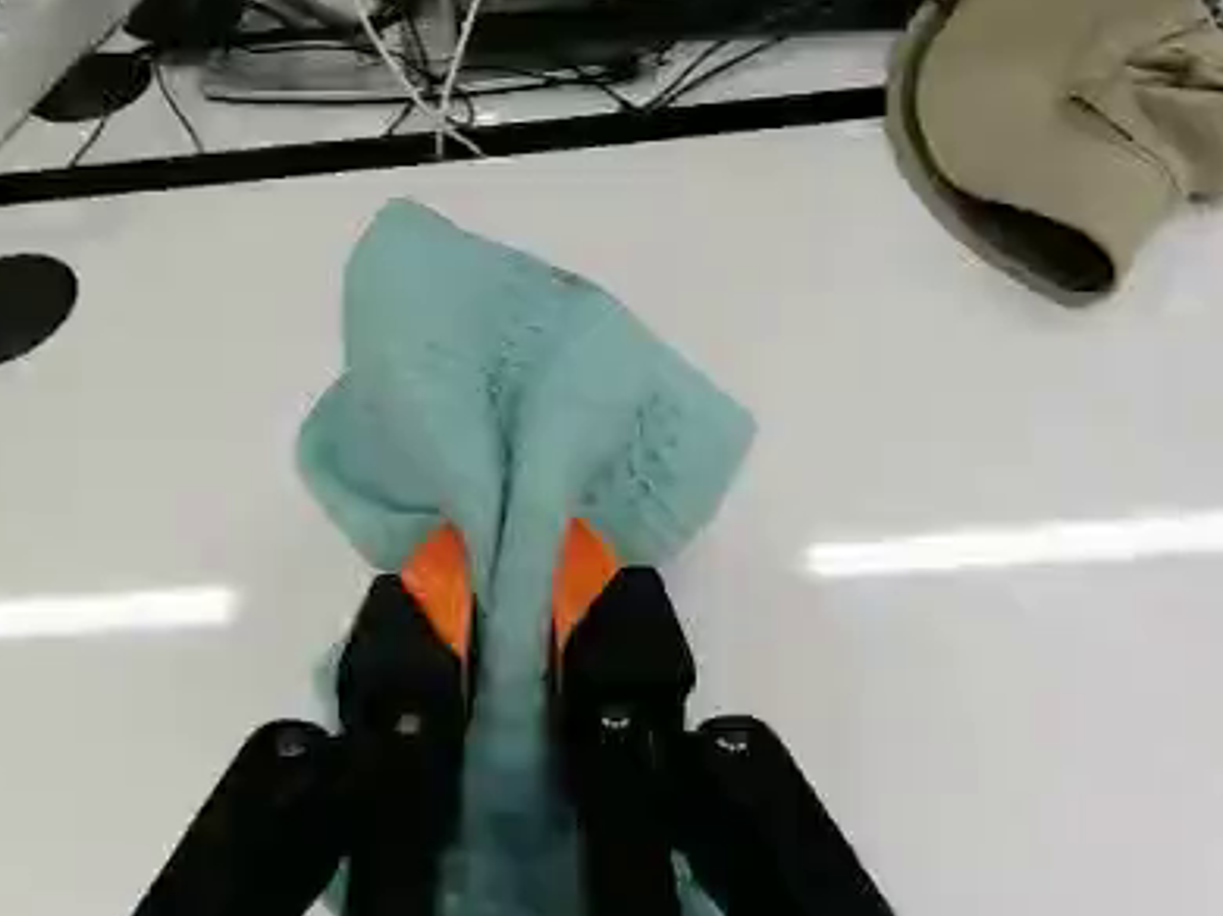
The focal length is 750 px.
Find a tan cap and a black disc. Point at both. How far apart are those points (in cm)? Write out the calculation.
Tan cap: pixel (1074, 95), depth ≈ 43.9 cm
Black disc: pixel (7, 305), depth ≈ 42.5 cm
Gap in the image plane ≈ 63.4 cm
Depth gap = 43.9 − 42.5 = 1.4 cm
Total distance = √(gap in the image plane² + depth gap²) = √(63.4² + 1.4²) = 63.4 cm
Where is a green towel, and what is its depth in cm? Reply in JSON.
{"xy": [500, 406], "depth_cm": 15.8}
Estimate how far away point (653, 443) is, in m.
0.17
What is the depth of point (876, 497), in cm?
33.2
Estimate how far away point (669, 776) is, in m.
0.12
